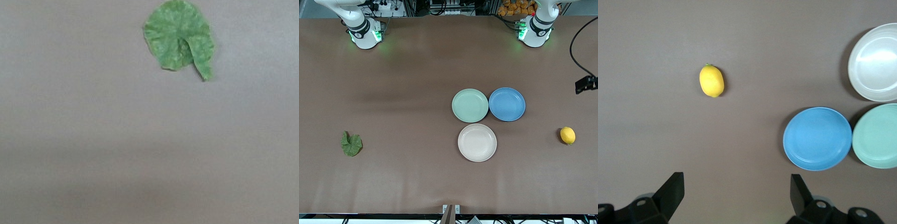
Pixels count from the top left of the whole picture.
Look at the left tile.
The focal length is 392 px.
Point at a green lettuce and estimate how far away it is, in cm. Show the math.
Position in the image: (182, 38)
Endpoints: (159, 7), (207, 80)
Apparent size = √((207 - 159)² + (80 - 7)²) = 87 px
Real size ≈ 14.6 cm
Depth = focal length · real size / apparent size = 392 · 14.6 / 87 = 65.8 cm
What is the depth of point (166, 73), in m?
0.654
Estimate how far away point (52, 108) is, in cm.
66.0
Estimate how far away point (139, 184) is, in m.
0.661
